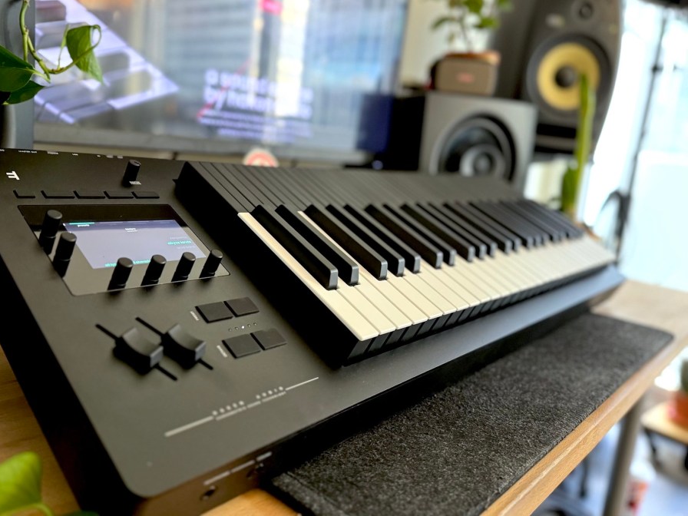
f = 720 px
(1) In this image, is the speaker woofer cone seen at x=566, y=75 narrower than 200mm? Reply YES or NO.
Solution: YES
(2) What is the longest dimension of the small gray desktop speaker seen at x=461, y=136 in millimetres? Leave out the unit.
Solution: 208
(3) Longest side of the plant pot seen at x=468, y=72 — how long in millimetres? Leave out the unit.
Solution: 92
